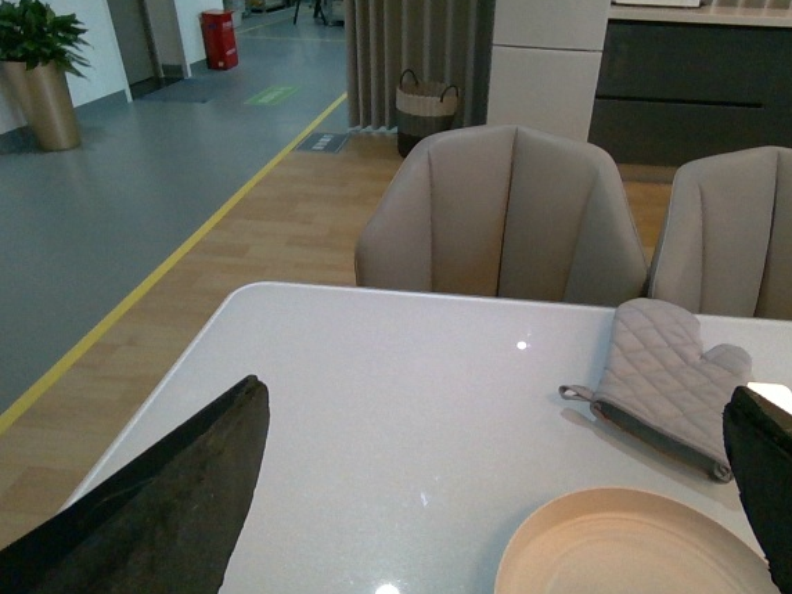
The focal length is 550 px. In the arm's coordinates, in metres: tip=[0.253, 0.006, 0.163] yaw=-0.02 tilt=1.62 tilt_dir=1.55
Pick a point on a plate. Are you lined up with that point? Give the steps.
Plate: at (637, 553)
Spot straight below the gripper: below the image
Gap right in the image ≈ 0.160 m
Gap up in the image ≈ 0.211 m
Image right, in the arm's axes = (cos(yaw), sin(yaw)) = (cos(-0.02), sin(-0.02)) = (1.000, -0.020)
Image up, in the arm's axes = (-sin(yaw), cos(yaw)) = (0.020, 1.000)
Move = gap right × image right + gap up × image up = 0.160 × (1.000, -0.020) + 0.211 × (0.020, 1.000) = (0.164, 0.208) m
Goal = tip + move = (0.253, 0.006) + (0.164, 0.208) = (0.417, 0.214) m
Length of the move = √(0.164² + 0.208²) = 0.265 m
Lined up (within 0.02 m)? 0.265 ≥ 0.02, so no
